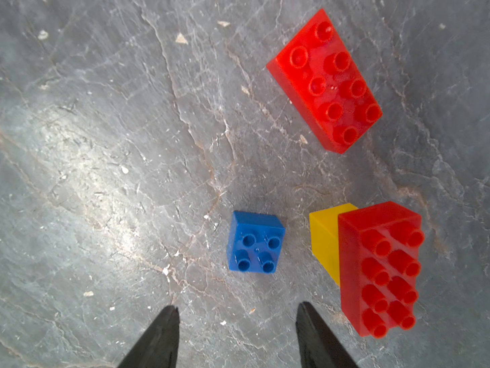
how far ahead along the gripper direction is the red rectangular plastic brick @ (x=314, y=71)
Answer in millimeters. Approx. 69 millimeters.
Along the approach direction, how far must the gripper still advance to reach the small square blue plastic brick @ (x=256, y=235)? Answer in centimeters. Approx. 5.4 centimeters.
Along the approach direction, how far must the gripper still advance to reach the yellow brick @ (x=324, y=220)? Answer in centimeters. Approx. 6.6 centimeters.
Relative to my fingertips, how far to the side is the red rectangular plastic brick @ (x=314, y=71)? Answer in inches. Right 1.5 inches.
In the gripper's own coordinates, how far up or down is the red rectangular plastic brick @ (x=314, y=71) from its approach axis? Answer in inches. Up 3.5 inches.
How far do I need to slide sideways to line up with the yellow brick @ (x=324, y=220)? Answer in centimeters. Right 5.6 centimeters.
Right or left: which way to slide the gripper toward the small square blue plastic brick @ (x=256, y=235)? Right.
